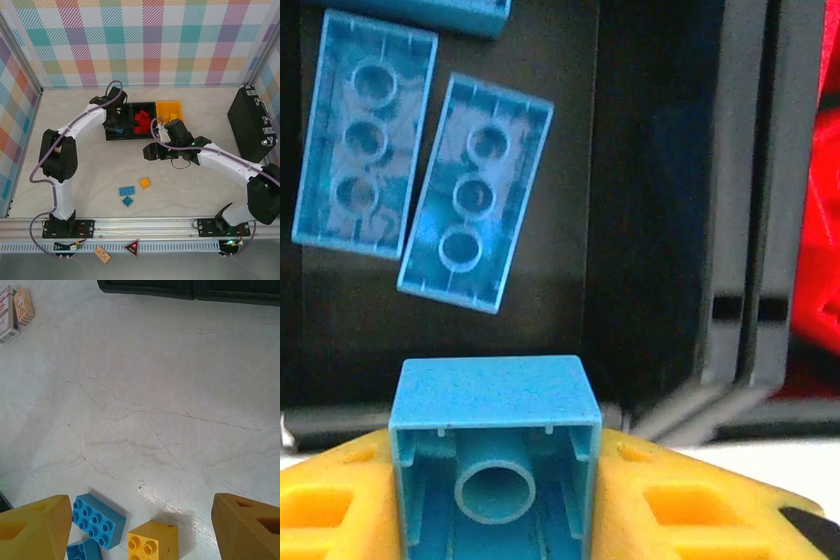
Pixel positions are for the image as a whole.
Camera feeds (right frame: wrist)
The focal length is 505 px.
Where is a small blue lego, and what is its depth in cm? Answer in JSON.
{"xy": [494, 402], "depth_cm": 7.4}
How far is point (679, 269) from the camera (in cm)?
11.5
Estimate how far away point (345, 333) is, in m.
0.173
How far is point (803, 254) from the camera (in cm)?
15.4
